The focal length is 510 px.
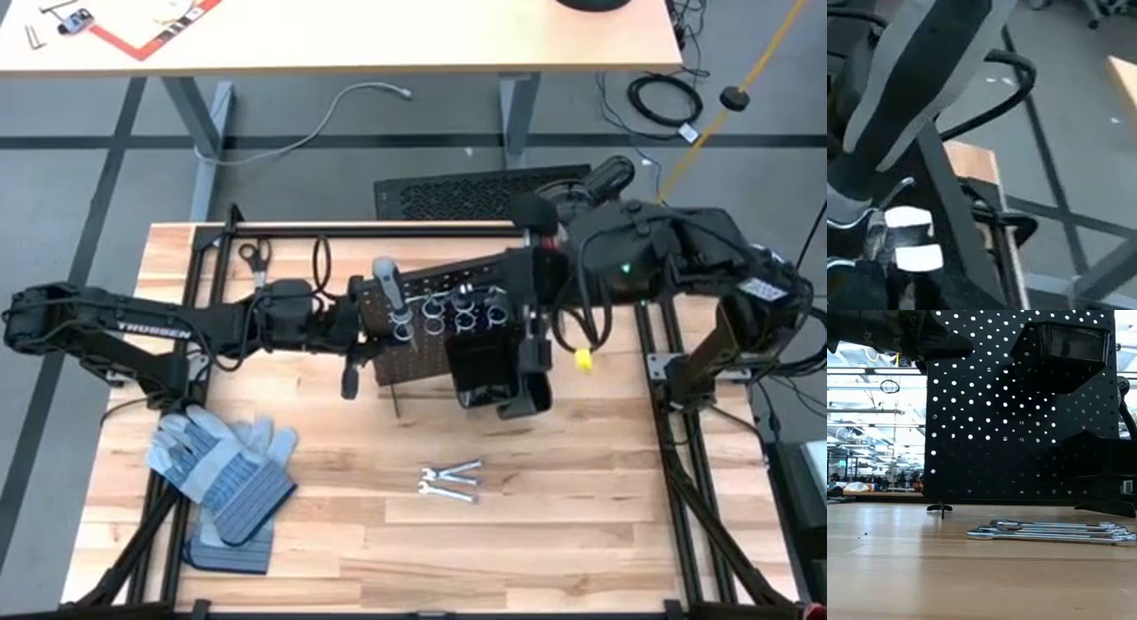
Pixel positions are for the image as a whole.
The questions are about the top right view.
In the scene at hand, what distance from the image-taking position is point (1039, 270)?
5.994 ft

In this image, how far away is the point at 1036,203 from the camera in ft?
6.766

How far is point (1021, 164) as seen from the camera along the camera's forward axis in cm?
217.8

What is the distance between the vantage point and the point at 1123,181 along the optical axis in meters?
2.466

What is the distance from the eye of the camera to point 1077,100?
8.977 feet

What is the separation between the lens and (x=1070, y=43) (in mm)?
3126

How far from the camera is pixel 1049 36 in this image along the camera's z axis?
304.3cm

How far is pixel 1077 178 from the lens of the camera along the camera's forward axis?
230.2 centimetres
